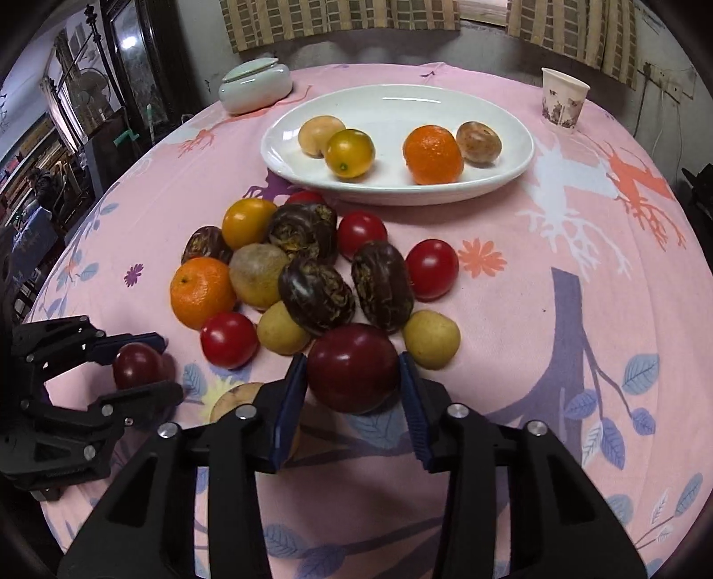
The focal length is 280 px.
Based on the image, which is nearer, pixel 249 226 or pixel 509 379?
pixel 509 379

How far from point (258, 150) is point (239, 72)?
0.781 feet

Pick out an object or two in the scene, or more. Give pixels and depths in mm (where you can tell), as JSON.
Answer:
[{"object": "lidded white ceramic container", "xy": [255, 87], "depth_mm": 345}, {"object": "white oval plate", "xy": [513, 174], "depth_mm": 149}, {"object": "paper cup", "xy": [563, 106]}]

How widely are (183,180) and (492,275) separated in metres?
0.346

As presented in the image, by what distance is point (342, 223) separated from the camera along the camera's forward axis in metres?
0.158

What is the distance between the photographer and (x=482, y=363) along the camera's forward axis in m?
0.124

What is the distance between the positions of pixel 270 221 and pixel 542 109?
43.6 cm

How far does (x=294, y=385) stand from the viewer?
0.097 m

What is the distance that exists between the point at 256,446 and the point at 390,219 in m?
0.160

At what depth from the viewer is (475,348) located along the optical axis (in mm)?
129

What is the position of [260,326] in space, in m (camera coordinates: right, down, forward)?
(-0.047, 0.018, 0.133)

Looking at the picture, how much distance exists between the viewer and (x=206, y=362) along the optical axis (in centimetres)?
14.5

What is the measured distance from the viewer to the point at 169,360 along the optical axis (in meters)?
0.149

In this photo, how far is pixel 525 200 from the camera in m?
0.182

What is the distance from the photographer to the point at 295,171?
0.707ft

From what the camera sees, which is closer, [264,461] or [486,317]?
[264,461]

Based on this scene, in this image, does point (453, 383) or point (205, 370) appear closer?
point (453, 383)

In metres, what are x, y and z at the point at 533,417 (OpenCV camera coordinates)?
(0.089, 0.063, 0.103)
